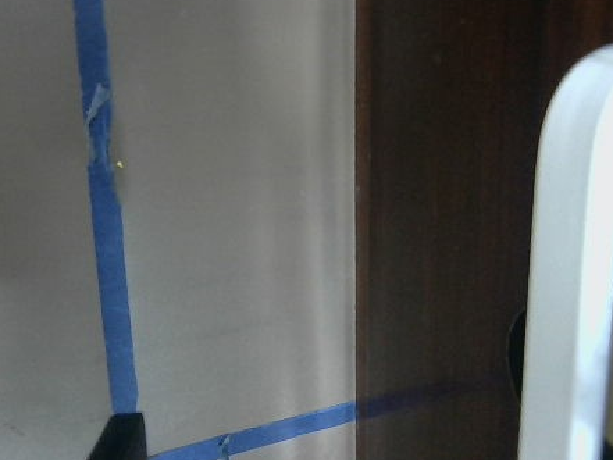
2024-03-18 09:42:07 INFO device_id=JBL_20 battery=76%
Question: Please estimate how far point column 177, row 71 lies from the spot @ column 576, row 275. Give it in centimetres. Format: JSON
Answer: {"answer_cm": 15.6}

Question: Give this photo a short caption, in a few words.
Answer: Blue tape beside dark wood

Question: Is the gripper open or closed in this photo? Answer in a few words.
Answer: Can't tell from this view

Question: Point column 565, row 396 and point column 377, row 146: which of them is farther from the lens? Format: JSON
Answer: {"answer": "point column 377, row 146"}

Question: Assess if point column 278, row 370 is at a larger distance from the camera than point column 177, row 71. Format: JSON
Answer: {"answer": true}

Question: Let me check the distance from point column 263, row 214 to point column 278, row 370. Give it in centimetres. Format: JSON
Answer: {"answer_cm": 6.8}

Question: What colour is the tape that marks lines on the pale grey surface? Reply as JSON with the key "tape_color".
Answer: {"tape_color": "blue"}

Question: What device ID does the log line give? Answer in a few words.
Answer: JBL_20

